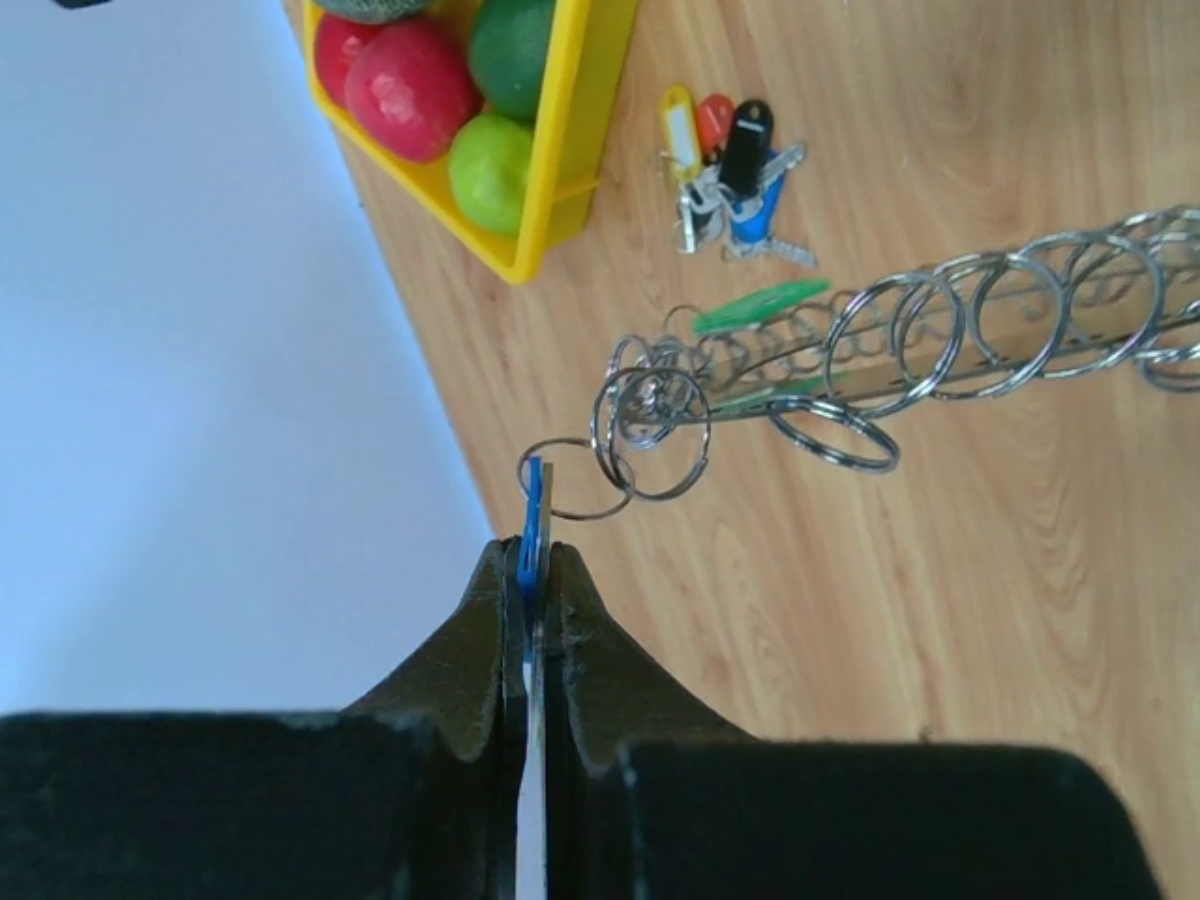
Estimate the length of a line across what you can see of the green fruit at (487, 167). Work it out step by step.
Physical span ≈ 6.2 cm
Endpoints: (480, 226), (495, 114)
Span in pixels = √((495 − 480)² + (226 − 114)²) = 113 px
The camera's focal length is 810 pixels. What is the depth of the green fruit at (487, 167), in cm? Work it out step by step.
Depth = focal length × physical span / span in pixels = 810 × 6.2 / 113 = 44.4 cm
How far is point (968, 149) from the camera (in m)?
0.321
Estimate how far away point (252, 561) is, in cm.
72.3
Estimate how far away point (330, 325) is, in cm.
74.9
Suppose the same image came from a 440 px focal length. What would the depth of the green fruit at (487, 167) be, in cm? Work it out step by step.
Depth = focal length × physical span / span in pixels = 440 × 6.2 / 113 = 24.1 cm
